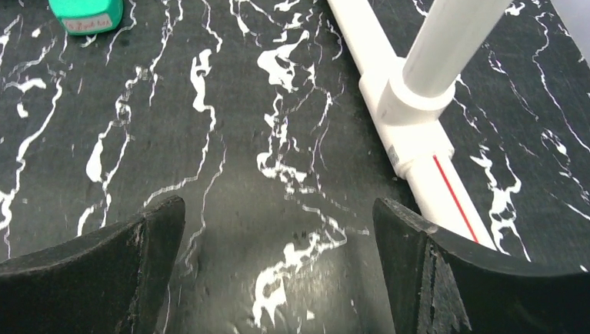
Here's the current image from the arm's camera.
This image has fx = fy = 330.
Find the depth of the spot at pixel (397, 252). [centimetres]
roughly 11.7 cm
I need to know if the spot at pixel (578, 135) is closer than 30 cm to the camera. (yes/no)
yes
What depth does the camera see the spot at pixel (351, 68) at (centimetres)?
roughly 23.4 cm
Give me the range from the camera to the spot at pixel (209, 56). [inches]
roughly 9.1 in
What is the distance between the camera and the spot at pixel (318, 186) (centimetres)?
roughly 19.3 cm
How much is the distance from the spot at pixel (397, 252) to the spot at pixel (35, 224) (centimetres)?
roughly 18.3 cm
